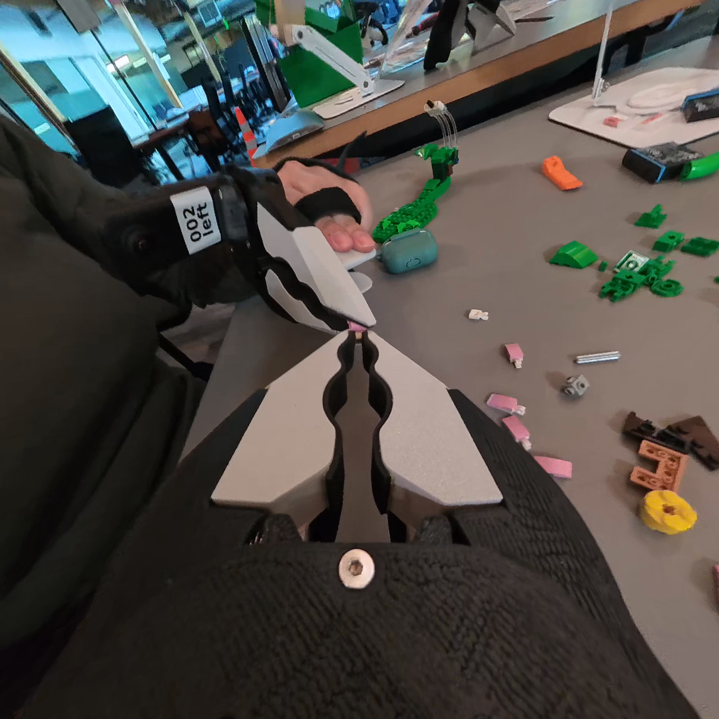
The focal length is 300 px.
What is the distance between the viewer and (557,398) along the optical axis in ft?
0.612

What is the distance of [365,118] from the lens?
1.700 feet

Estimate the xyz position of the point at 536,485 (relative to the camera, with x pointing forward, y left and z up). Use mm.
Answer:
(67, -39, -28)

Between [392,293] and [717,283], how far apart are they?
0.759 ft

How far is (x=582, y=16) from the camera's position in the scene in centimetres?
48.3

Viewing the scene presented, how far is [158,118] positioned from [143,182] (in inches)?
164.07

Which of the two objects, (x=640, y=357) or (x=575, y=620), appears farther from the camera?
(x=640, y=357)

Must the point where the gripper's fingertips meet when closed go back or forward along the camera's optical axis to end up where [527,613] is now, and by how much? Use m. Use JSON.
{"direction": "back", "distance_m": 0.108}

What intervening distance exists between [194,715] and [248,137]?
10.990ft

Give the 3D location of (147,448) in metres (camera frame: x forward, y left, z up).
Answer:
(0.256, 0.180, -0.076)

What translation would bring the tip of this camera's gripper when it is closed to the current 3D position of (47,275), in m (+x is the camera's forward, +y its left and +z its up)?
(0.072, 0.233, 0.049)

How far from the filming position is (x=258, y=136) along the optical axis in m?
4.597

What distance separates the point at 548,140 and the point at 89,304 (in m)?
0.562

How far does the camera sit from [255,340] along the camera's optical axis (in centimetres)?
32.7

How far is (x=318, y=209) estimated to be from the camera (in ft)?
0.586

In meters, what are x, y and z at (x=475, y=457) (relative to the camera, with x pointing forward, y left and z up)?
(0.074, -0.028, -0.024)

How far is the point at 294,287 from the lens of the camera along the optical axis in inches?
7.58

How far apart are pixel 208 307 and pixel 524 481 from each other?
2.153 meters

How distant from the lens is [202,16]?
183.06 inches

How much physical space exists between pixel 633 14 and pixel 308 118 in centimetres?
51.8

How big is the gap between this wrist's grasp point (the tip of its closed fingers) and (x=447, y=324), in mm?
127

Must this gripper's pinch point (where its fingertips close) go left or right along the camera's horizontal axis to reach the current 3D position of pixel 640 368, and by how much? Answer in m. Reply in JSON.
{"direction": "right", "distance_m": 0.170}

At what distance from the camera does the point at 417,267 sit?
0.311 m

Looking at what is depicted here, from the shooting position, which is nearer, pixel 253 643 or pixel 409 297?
pixel 253 643

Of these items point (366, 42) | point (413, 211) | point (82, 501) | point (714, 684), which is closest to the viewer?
point (714, 684)

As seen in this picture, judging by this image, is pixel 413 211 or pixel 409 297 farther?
pixel 413 211

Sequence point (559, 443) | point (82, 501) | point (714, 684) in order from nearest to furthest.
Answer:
point (714, 684), point (559, 443), point (82, 501)
